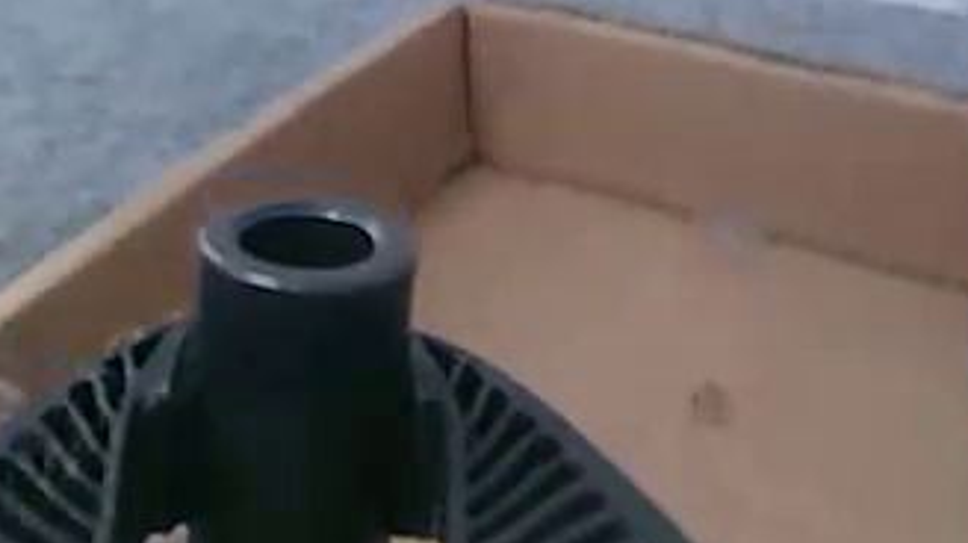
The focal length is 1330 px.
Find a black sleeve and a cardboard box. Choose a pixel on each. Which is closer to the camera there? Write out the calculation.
Black sleeve: pixel (296, 455), depth ~ 10.9 cm
Cardboard box: pixel (795, 151), depth ~ 27.0 cm
Depths: 10.9 < 27.0
Closer to the camera: black sleeve
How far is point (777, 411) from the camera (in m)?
0.236
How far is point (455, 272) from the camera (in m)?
0.273
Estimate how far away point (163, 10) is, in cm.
39.9
